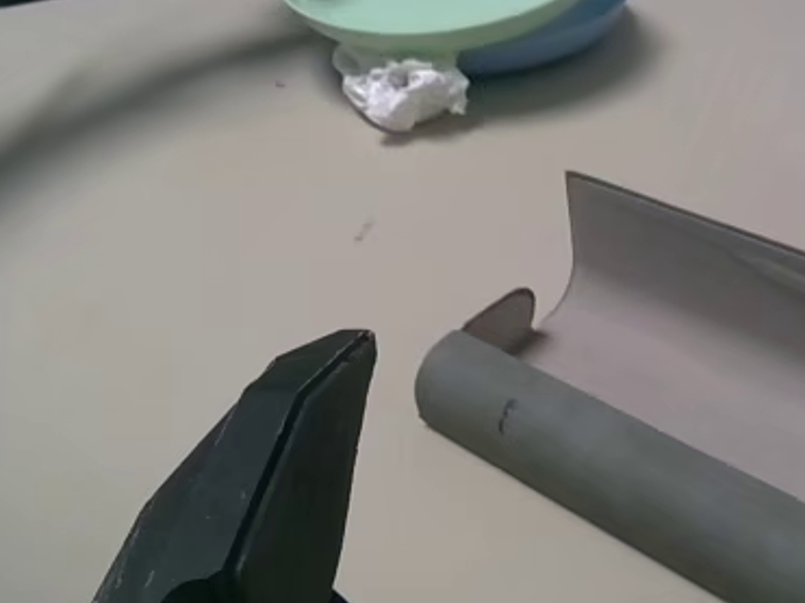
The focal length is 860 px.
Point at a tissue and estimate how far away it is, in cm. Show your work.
Position in the image: (411, 92)
Endpoints: (343, 85), (465, 104)
Size in pixels = √((465 − 343)² + (104 − 85)²) = 123 px
Actual size ≈ 6.2 cm
Distance from the camera = focal length × actual size / size in pixels = 860 × 6.2 / 123 = 43.3 cm
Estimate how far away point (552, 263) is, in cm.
33.3
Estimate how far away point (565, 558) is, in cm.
22.7
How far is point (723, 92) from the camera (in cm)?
45.0
